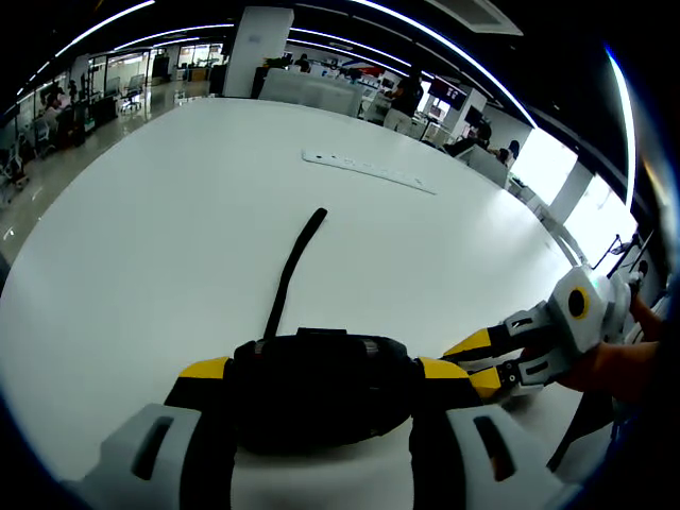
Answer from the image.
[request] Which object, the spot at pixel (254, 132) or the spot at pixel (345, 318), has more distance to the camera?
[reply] the spot at pixel (254, 132)
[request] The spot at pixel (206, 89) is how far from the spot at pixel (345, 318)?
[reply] approx. 219.6 inches
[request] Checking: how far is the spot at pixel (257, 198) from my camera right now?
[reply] approx. 10.1 inches
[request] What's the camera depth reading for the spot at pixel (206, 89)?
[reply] approx. 126.9 inches
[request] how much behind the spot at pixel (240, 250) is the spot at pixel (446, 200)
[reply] approx. 10.4 inches
